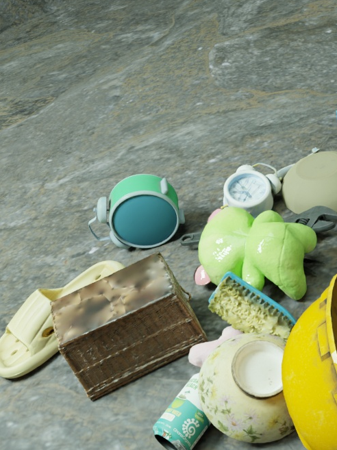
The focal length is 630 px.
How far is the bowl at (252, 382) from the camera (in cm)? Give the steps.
Edge pixels: (247, 333), (248, 443)
Physical size across the view: about 13.3 cm
Size in pixels = sqrt((248 - 247)^2 + (443 - 333)^2) = 110 px
Distance from the camera = focal length * physical size / size in pixels = 630 * 13.3 / 110 = 76.2 cm
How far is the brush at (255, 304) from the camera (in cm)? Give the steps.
Edge pixels: (215, 289), (288, 337)
Physical size across the view: about 11.9 cm
Size in pixels = sqrt((288 - 215)^2 + (337 - 289)^2) = 87 px
Distance from the camera = focal length * physical size / size in pixels = 630 * 11.9 / 87 = 86.2 cm
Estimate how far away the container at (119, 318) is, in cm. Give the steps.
Edge pixels: (63, 356), (188, 293)
Physical size across the view: about 20.2 cm
Size in pixels = sqrt((188 - 63)^2 + (356 - 293)^2) = 140 px
Distance from the camera = focal length * physical size / size in pixels = 630 * 20.2 / 140 = 90.9 cm
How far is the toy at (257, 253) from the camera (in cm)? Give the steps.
Edge pixels: (203, 227), (313, 249)
Physical size across the view: about 17.0 cm
Size in pixels = sqrt((313 - 203)^2 + (249 - 227)^2) = 112 px
Distance from the camera = focal length * physical size / size in pixels = 630 * 17.0 / 112 = 95.6 cm
